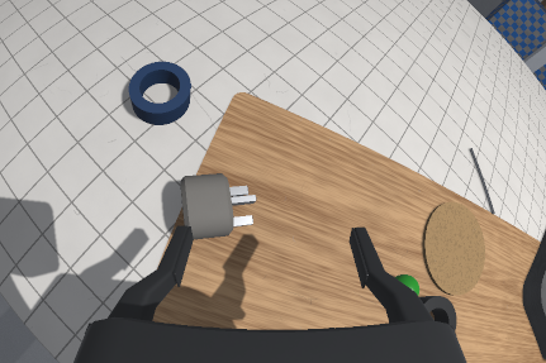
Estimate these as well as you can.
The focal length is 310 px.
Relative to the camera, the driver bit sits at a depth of 12.2 in.
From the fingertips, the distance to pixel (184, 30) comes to 8.7 in.
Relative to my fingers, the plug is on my left.
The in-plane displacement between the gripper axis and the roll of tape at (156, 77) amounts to 3.7 in to the left and 2.0 in up.
